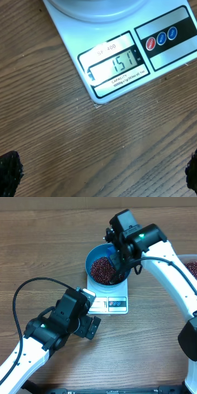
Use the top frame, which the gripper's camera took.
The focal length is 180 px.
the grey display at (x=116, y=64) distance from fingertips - 13.1 centimeters
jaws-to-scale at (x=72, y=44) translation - Left: 4.1 centimeters, up: 3.9 centimeters, forward: 13.8 centimeters
